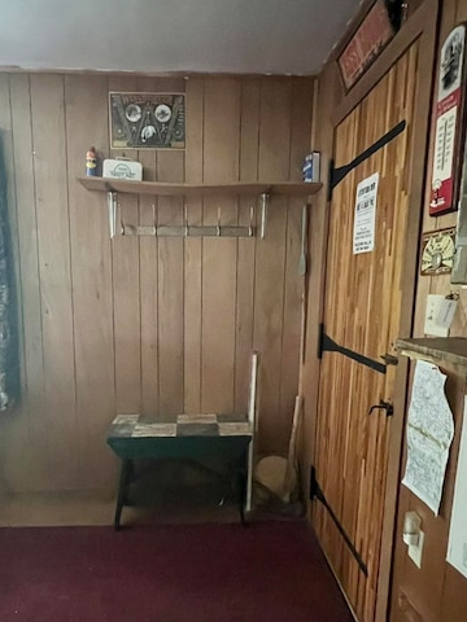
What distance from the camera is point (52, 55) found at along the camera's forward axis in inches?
98.7

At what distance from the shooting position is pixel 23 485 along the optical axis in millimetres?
2827

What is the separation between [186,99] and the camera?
2773 millimetres

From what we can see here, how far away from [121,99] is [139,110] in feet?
0.38

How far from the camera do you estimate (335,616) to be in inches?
72.9

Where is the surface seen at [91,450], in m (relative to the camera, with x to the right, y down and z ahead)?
(-0.90, 0.90, 2.85)

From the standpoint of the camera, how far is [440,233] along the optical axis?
4.36ft

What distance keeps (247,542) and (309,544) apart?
0.33m

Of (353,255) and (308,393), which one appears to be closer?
(353,255)

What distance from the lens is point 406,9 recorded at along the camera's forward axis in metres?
1.63

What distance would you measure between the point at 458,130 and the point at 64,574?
7.70ft

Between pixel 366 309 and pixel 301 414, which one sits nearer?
pixel 366 309

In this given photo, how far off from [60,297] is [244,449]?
4.63ft

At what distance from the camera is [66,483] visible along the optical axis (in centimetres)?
286

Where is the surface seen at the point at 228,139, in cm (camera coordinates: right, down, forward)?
(-3, -97, 280)

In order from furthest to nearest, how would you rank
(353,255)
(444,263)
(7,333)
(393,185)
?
(7,333) → (353,255) → (393,185) → (444,263)

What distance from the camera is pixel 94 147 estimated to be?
2746 mm

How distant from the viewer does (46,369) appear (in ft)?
9.17

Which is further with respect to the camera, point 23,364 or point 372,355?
point 23,364

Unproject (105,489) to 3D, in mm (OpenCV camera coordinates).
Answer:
(-827, 1159, 2868)

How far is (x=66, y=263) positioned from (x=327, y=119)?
1652 mm

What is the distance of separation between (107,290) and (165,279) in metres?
0.36

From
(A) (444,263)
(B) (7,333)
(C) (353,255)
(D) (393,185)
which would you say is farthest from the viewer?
(B) (7,333)
